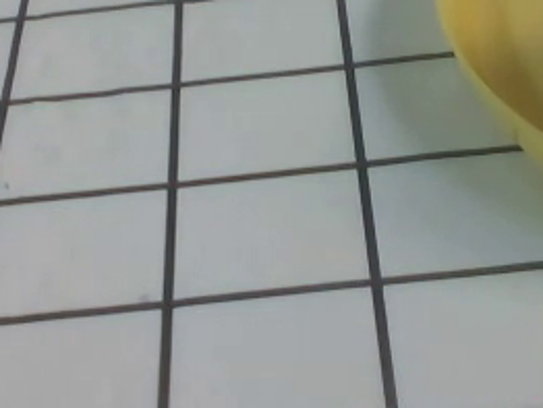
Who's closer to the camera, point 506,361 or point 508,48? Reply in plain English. Checking point 506,361 against point 508,48, the one with less depth is point 506,361.
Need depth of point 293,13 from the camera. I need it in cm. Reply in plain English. From the viewpoint of this photo, point 293,13 is 35.9 centimeters away.
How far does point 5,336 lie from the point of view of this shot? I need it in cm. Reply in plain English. Point 5,336 appears at a camera distance of 28.7 centimeters.
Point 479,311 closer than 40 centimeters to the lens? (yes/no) Yes.
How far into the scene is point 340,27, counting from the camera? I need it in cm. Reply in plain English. Along the camera's viewing axis, point 340,27 is 35.2 centimeters out.
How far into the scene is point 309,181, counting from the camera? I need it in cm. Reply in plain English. The distance from the camera to point 309,181 is 30.9 centimeters.
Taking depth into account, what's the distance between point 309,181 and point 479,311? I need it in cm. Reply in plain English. The 3D distance between point 309,181 and point 479,311 comes to 5.8 centimeters.
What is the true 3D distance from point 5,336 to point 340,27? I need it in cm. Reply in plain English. Point 5,336 and point 340,27 are 13.0 centimeters apart.
